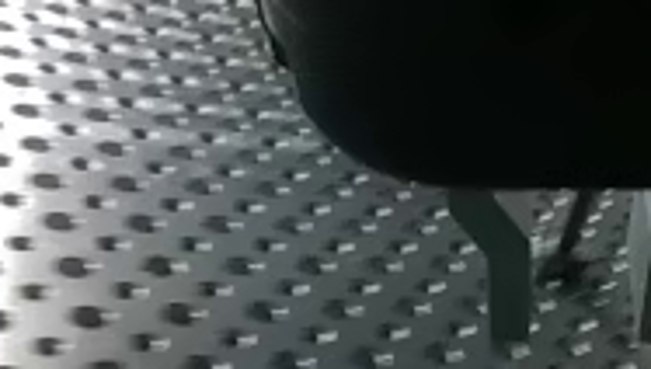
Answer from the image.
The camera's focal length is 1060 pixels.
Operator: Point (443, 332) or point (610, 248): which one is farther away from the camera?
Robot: point (610, 248)
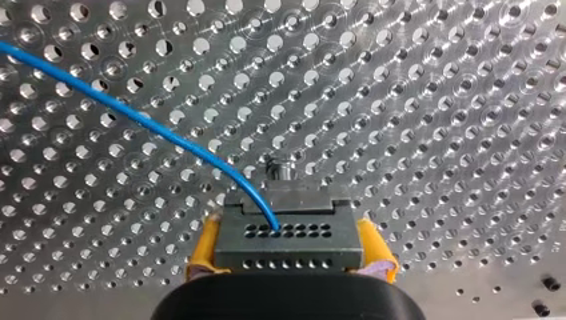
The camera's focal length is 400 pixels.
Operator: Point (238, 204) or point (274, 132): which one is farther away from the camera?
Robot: point (274, 132)
